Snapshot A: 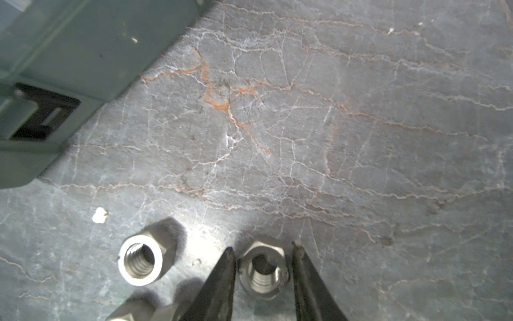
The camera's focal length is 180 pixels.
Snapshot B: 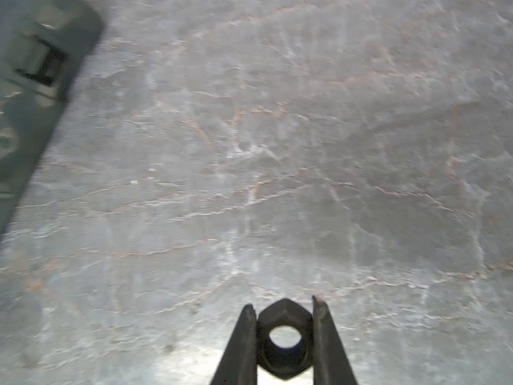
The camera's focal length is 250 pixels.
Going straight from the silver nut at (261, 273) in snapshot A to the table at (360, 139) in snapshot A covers 8.7 centimetres.
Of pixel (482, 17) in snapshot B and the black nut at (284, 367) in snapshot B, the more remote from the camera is pixel (482, 17) in snapshot B.
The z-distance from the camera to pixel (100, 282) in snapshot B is 19.8 centimetres.
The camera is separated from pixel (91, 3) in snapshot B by 21.5 centimetres.
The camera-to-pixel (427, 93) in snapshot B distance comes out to 14.4 centimetres.
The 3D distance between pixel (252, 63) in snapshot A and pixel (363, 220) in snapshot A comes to 10.2 centimetres.
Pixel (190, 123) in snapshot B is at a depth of 18.6 centimetres.
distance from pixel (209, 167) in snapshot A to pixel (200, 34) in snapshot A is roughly 7.5 centimetres
